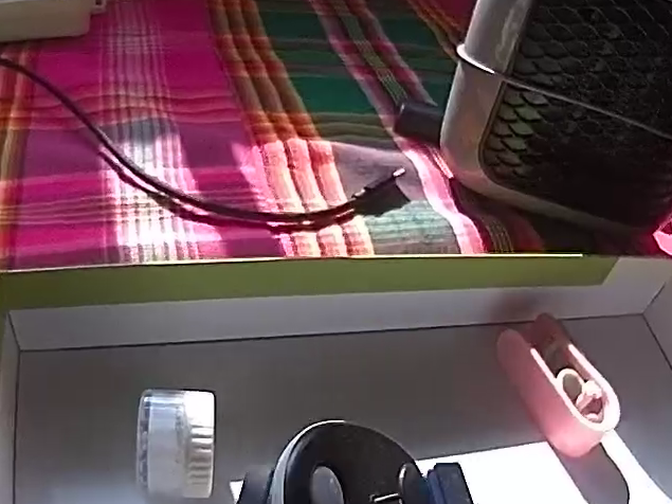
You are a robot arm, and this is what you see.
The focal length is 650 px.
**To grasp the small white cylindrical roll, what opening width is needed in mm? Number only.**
19

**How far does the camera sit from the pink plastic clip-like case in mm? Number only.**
198

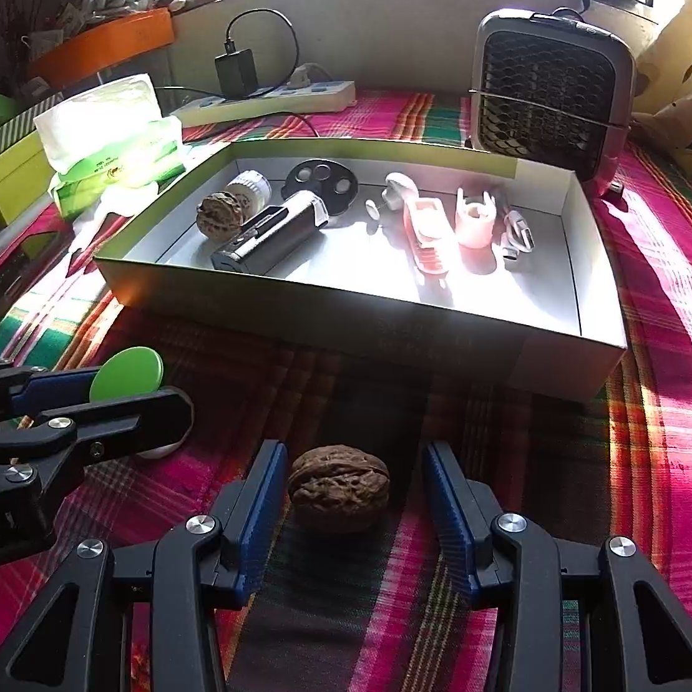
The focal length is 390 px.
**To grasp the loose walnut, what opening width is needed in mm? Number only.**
29

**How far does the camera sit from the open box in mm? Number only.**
125

